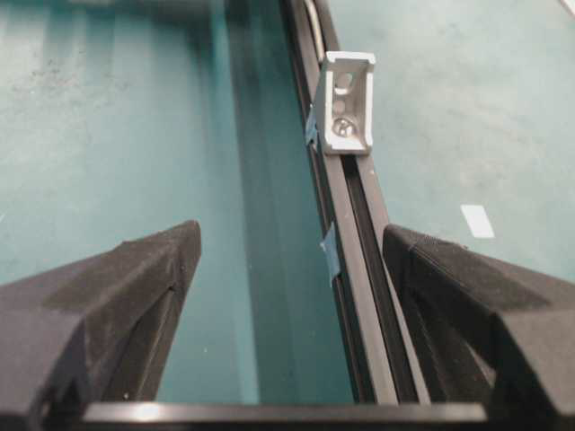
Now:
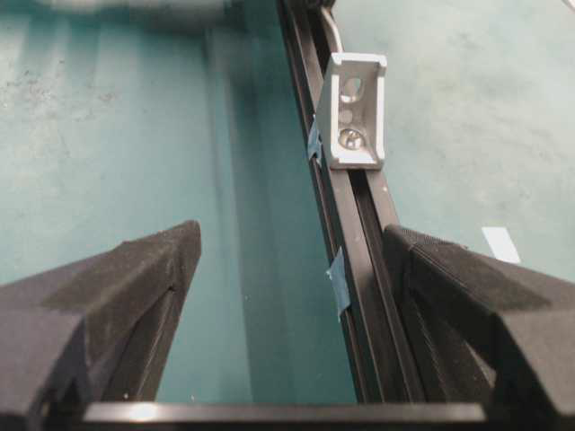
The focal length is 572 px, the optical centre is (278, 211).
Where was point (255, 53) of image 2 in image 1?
[258, 43]
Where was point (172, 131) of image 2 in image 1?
[182, 117]
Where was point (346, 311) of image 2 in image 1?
[337, 278]
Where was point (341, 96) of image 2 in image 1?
[335, 89]
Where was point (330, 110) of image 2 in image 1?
[324, 102]
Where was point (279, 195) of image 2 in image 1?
[280, 176]
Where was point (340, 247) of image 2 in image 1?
[332, 222]
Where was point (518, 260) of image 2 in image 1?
[493, 236]
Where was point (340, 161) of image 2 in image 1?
[334, 147]
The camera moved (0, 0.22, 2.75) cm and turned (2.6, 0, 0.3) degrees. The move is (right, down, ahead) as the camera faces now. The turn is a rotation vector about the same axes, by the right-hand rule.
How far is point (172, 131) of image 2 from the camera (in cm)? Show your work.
In image 1: (182, 117)
Lens distortion: small
With the camera's turn undone = (182, 117) rotated by (-2.6, 0, -0.3) degrees = (182, 144)
Parallax in y = 144 - 131 = 13 px
Pixels from centre = 144 - 211 = -67 px
Depth = (focal length × move down - pixels from centre × move ahead) / parallax = (572 × 0.22 - (-67) × 2.75) / 13 = (125.84 - (-184.25)) / 13 = 310.09 / 13 = 23.9 cm
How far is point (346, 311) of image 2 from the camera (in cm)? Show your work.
In image 1: (337, 278)
Lens distortion: small
With the camera's turn undone = (337, 278) rotated by (-2.6, 0, -0.3) degrees = (338, 304)
Parallax in x = 338 - 346 = -8 px, too small to triangulate
Depth by eye ≈ 16.9 cm
